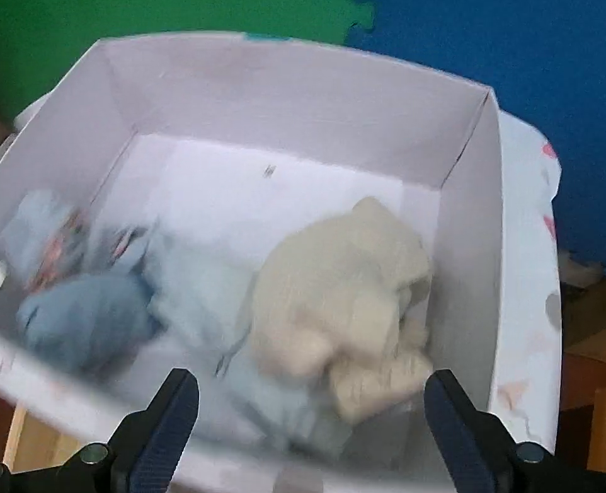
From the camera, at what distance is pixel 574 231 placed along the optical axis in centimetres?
46.8

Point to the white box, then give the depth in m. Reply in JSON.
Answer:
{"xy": [475, 237], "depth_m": 0.201}

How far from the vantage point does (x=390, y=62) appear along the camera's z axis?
0.223 m

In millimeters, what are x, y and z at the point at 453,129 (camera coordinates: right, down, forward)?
(105, -84, 250)

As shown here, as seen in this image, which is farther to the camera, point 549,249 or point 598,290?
point 598,290

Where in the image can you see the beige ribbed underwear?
(344, 300)

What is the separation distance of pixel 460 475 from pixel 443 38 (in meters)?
0.384

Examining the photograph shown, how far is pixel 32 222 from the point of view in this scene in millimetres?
203

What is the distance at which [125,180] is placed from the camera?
308mm

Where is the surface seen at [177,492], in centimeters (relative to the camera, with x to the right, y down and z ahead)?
(-11.1, 21.0, 27.2)

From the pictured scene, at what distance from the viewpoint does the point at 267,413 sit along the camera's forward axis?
20.9cm

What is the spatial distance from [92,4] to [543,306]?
23.11 inches

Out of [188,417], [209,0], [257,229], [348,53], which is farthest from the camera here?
[209,0]

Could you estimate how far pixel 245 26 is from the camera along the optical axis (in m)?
0.384

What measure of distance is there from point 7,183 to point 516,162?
1.295ft

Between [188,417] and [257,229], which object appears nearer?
[188,417]

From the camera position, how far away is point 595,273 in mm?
534

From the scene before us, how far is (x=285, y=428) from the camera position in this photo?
0.206 meters

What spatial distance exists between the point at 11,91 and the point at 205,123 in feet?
1.772
